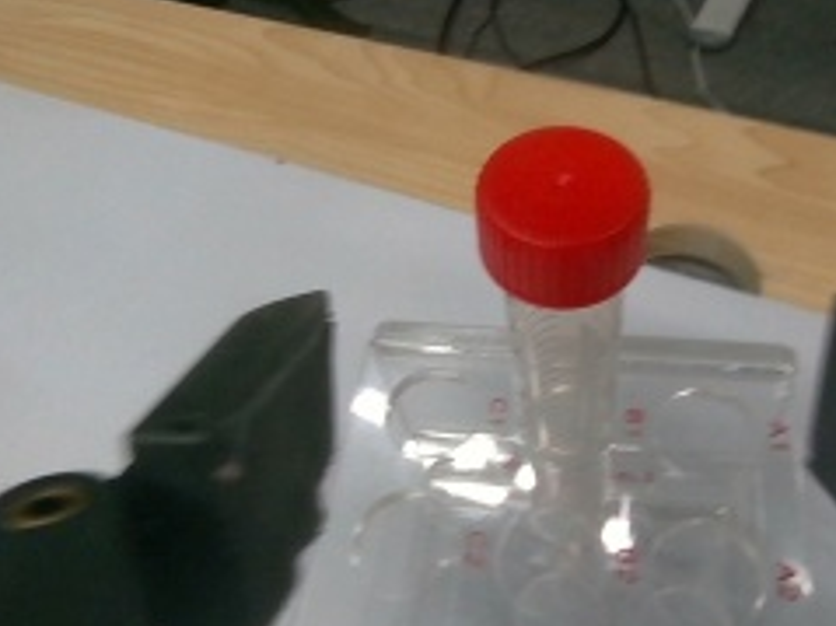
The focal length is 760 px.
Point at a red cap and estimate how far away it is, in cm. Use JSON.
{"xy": [564, 187], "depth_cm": 8.9}
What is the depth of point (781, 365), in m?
0.133
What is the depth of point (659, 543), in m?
0.120
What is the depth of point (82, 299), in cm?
25.7
